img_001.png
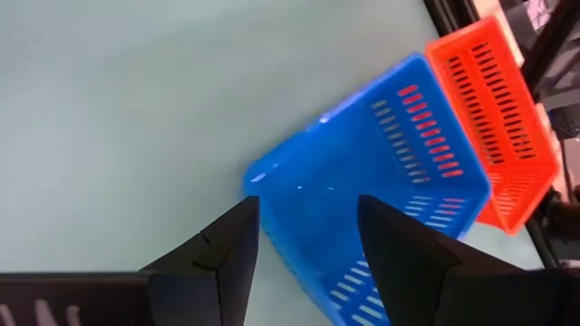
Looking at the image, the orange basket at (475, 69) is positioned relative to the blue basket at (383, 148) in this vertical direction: up.
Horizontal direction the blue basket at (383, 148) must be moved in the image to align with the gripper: left.
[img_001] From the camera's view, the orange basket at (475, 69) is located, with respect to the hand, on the right.
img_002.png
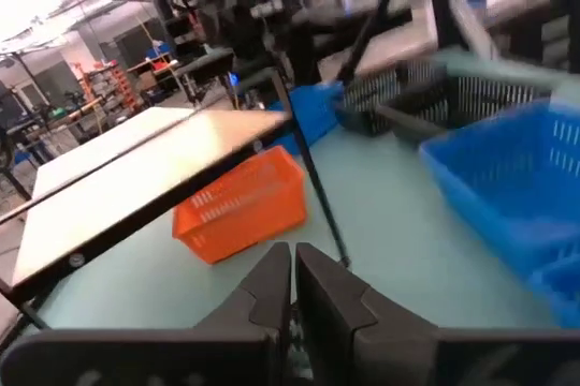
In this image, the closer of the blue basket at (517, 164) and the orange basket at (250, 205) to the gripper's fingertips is the orange basket.
